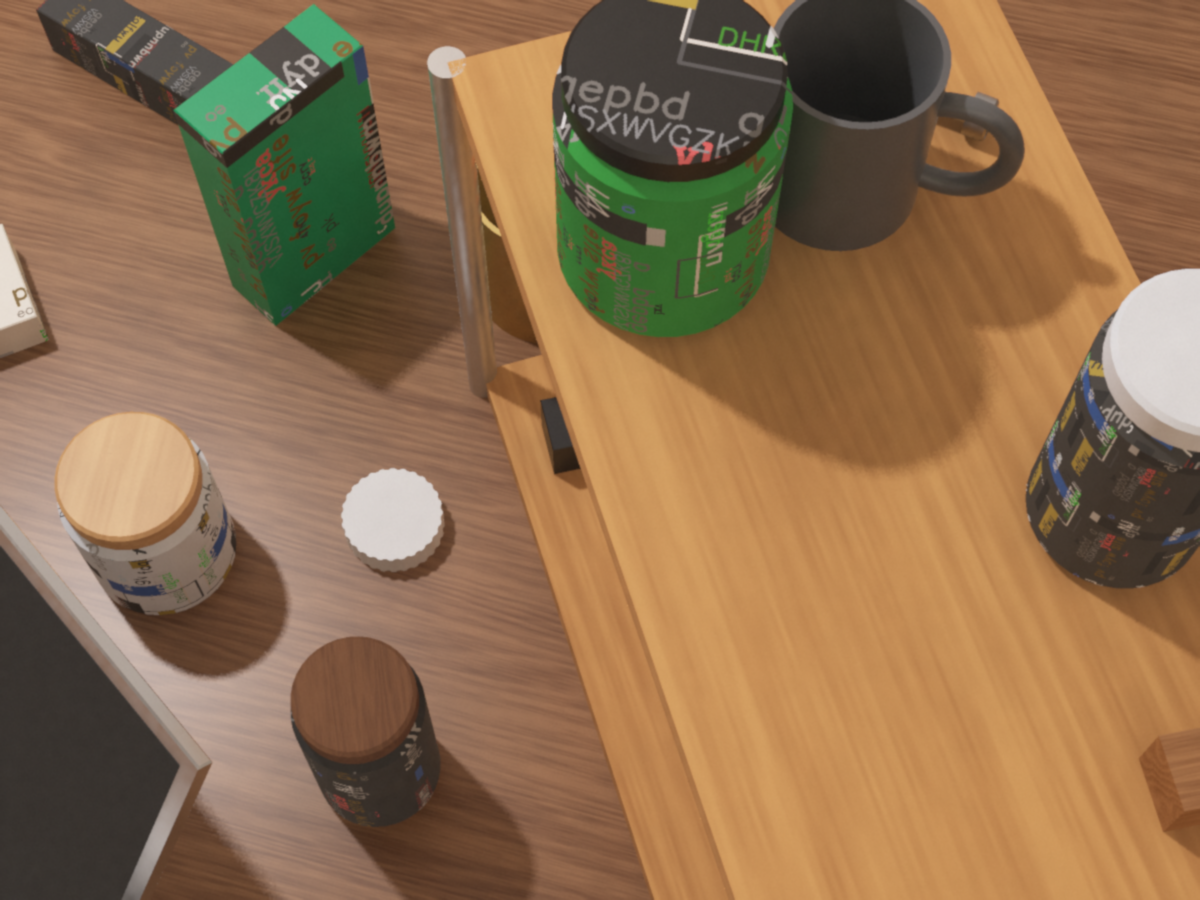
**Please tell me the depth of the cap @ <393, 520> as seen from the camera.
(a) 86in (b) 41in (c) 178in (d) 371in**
(b)

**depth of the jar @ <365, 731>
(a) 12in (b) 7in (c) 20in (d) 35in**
(d)

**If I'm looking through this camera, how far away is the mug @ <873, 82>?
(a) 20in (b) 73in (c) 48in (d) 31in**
(d)

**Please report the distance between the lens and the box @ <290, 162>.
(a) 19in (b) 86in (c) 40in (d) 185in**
(c)

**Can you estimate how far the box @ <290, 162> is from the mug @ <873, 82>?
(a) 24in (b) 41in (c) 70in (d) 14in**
(d)

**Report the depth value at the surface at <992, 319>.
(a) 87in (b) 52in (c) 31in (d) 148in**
(c)

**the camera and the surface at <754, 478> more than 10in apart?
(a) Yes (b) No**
(a)

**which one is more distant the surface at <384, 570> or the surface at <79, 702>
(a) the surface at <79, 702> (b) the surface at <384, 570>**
(b)

